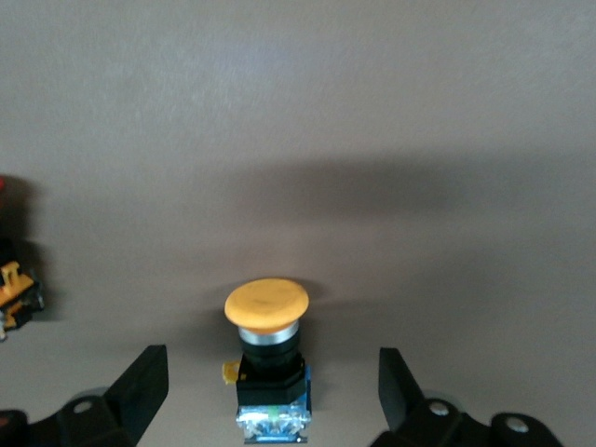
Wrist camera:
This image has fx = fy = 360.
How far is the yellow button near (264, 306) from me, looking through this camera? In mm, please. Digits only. 162
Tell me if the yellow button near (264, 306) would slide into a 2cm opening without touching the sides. No.
